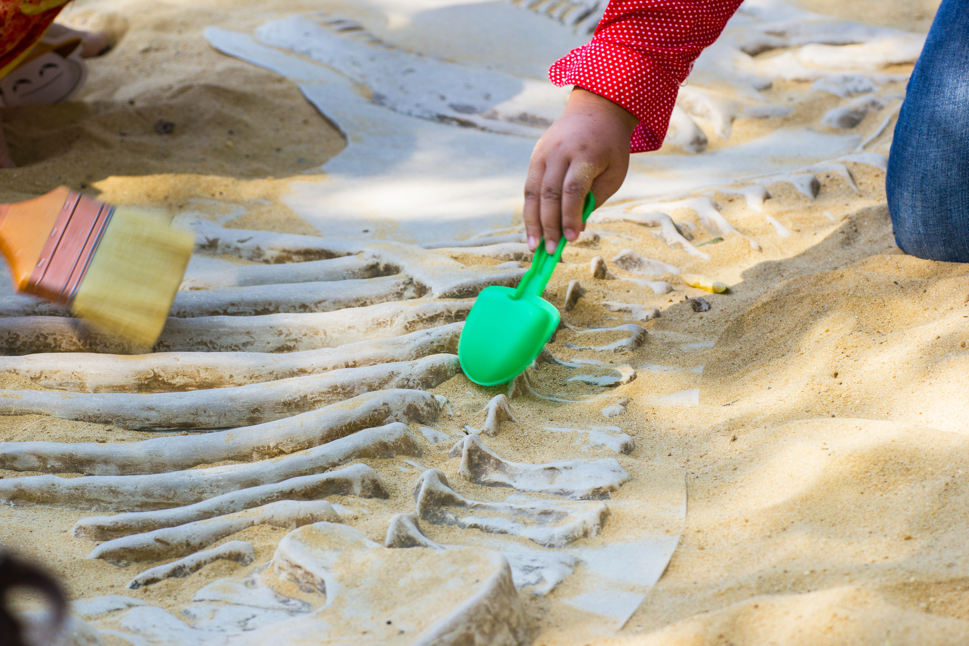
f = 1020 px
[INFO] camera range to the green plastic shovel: 25.8 inches
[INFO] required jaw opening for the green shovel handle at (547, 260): 0.6 inches
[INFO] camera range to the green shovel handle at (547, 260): 25.3 inches
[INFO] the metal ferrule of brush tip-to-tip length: 3.0 inches
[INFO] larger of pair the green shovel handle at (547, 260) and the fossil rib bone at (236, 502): the fossil rib bone
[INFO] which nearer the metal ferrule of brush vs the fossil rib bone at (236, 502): the fossil rib bone
